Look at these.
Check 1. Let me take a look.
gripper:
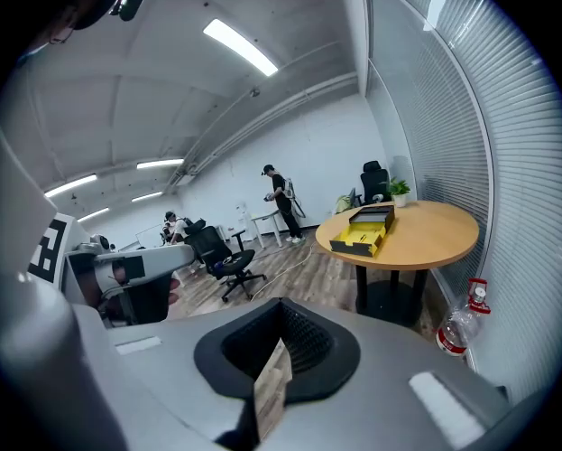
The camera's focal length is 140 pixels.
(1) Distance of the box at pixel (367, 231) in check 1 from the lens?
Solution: Somewhere near 2.1 ft.
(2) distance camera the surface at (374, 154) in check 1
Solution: It's roughly 7.1 ft from the lens.
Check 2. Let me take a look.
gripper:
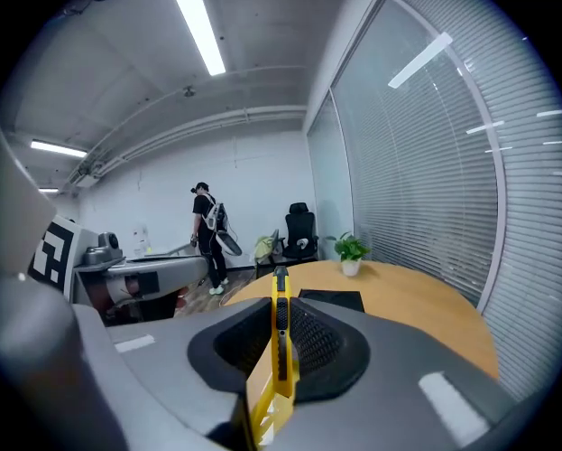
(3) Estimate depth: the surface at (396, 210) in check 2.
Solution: Depth: 2.3 ft.
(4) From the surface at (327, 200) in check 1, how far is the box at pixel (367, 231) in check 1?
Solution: Around 8.1 ft.
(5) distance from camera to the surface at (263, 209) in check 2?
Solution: Somewhere near 8.2 ft.
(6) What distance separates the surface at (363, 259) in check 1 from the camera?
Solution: I'd say 1.5 ft.
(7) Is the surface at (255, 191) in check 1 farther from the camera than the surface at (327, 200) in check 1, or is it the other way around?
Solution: The surface at (255, 191) in check 1, I'd say.
